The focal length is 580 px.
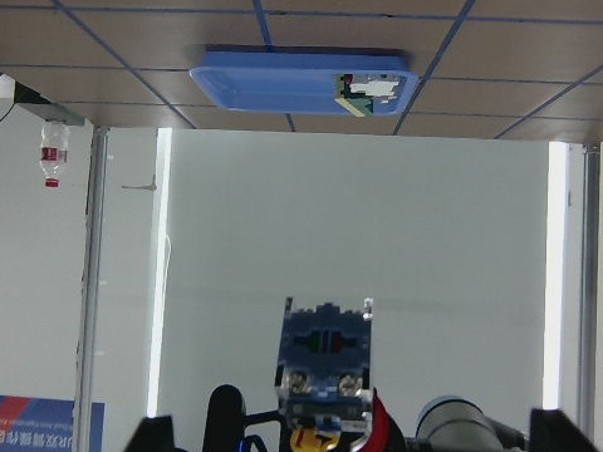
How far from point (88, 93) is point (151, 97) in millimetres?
119

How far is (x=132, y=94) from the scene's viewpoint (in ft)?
3.620

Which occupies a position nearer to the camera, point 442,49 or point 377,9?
point 377,9

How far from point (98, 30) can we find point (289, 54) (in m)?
0.258

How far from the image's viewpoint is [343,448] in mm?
342

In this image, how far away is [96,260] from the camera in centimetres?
139.2

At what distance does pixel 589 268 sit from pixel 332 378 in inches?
51.49

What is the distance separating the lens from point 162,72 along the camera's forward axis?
0.946 meters

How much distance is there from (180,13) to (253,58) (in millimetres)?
153

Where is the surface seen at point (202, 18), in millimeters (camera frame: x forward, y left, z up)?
(715, 121, 256)

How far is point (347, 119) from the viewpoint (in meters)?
1.249

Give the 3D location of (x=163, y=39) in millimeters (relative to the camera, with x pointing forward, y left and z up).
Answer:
(798, 188, 256)

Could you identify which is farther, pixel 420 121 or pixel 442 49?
pixel 420 121

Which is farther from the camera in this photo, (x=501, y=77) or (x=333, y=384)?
(x=501, y=77)

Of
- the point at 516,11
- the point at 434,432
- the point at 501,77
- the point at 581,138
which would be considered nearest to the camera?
the point at 434,432

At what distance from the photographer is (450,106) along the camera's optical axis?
3.571 feet

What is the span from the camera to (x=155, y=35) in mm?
782

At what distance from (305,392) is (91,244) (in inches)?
48.51

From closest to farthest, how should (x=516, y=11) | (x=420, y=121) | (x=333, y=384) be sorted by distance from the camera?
(x=333, y=384), (x=516, y=11), (x=420, y=121)

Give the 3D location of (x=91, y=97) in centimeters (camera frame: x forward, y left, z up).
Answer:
(112.9, 40.7, 24.9)

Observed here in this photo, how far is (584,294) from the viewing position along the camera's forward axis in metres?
1.386

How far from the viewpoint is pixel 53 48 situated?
0.845 metres

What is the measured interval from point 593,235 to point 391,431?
3.994 feet
